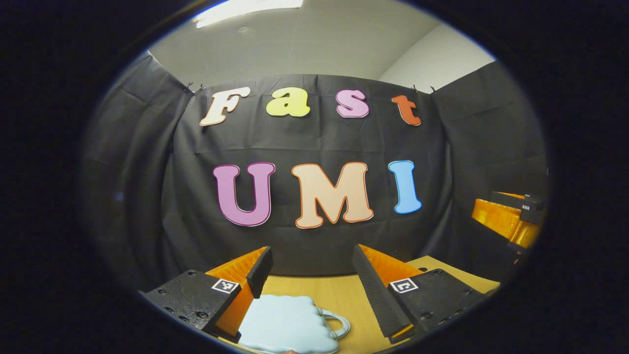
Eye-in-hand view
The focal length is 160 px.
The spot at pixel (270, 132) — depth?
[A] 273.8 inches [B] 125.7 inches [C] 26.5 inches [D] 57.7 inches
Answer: [C] 26.5 inches
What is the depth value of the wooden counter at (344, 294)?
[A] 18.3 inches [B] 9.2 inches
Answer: [A] 18.3 inches
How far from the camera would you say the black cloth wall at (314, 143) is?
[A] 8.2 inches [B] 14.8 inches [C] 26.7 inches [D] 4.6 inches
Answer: [C] 26.7 inches
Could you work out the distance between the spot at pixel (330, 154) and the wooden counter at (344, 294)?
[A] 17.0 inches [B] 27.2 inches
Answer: [B] 27.2 inches
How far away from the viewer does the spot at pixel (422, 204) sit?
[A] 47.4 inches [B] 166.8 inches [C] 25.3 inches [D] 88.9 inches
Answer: [C] 25.3 inches
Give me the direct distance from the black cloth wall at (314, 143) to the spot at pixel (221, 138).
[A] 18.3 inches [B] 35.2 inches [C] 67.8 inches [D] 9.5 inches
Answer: [A] 18.3 inches
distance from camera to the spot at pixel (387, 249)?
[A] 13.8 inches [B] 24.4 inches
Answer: [B] 24.4 inches
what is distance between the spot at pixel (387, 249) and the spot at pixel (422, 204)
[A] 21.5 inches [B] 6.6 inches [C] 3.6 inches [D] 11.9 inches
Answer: [D] 11.9 inches
